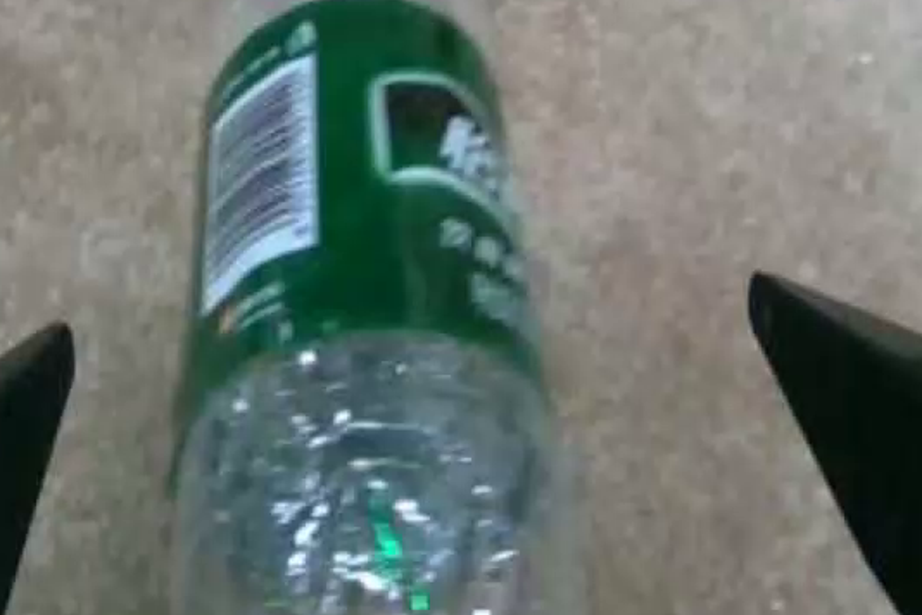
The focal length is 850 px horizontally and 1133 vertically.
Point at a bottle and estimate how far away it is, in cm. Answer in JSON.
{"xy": [378, 579], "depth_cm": 11.4}
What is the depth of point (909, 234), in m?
0.215
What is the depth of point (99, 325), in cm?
18.4
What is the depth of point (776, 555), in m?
0.173
